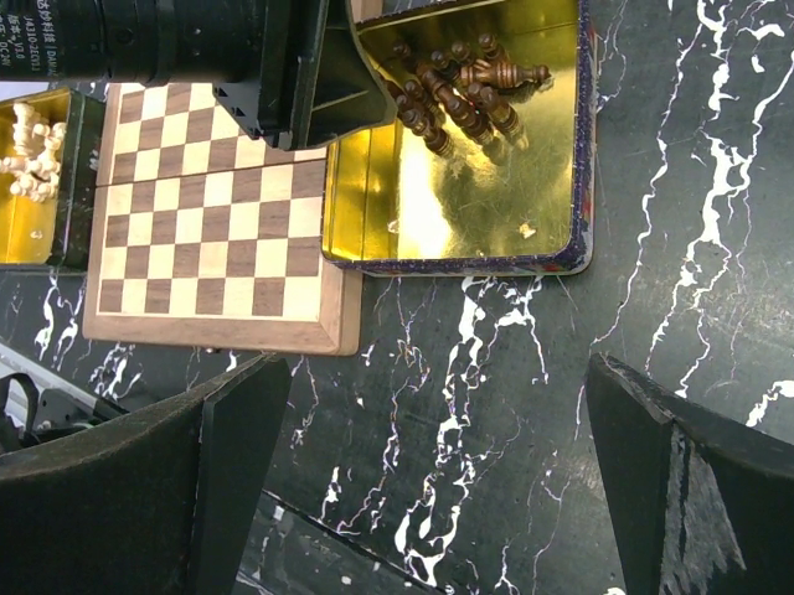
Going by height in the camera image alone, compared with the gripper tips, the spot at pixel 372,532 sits lower.
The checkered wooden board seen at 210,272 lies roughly 35.0 cm from the fingertips.
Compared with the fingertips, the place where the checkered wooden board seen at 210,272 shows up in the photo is higher.
